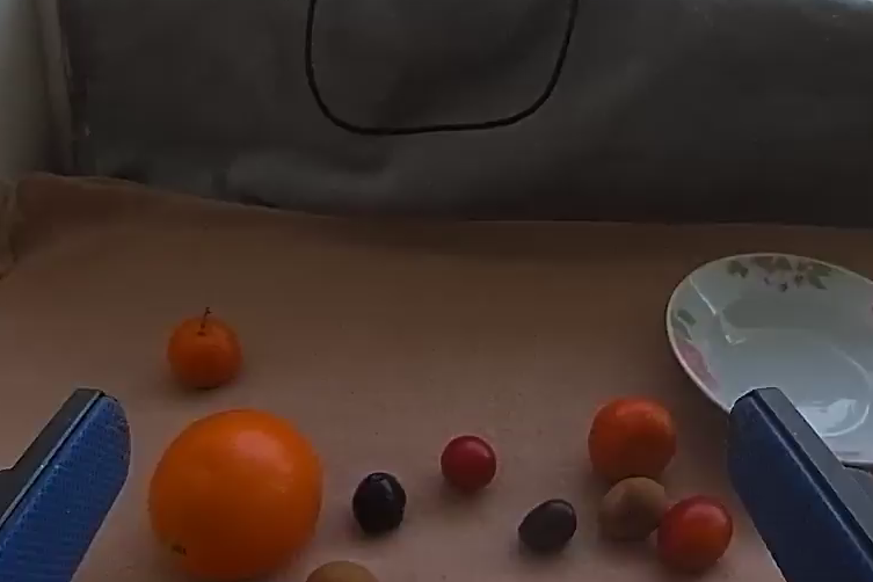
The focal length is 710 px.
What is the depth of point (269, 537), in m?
0.234
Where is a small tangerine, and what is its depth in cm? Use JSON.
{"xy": [205, 351], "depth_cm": 33.8}
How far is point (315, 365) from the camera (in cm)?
36.4
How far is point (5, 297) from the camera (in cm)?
38.3
